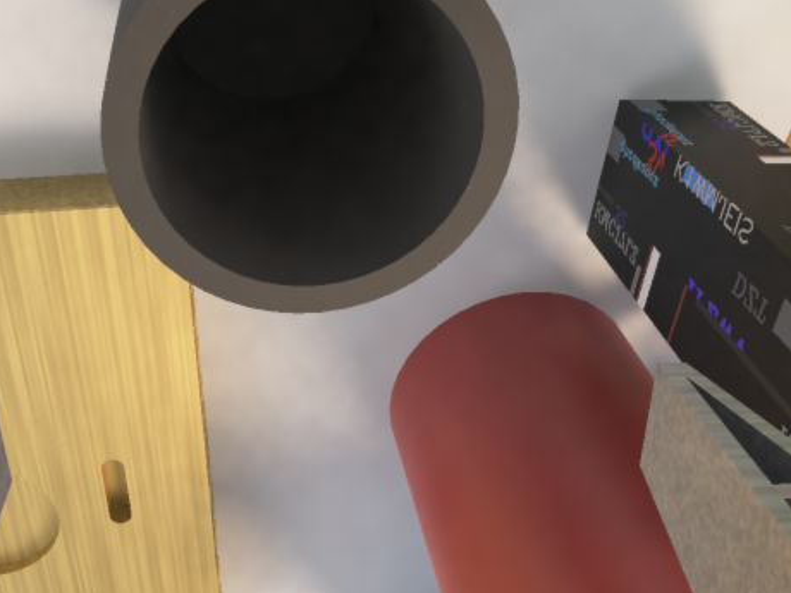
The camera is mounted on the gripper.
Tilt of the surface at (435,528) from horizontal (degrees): 90
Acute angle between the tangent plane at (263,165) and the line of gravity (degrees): 1
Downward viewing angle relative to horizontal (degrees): 55
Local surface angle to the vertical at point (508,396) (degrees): 0
